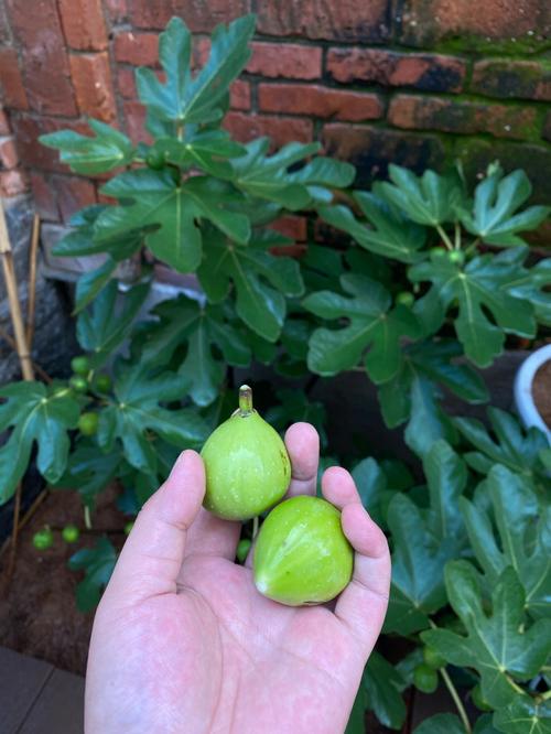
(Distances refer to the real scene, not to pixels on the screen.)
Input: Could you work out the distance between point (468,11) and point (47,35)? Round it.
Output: 0.6 meters.
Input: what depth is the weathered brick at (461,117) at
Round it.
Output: 1.4 meters.
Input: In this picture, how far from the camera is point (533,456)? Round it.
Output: 1.2 meters.
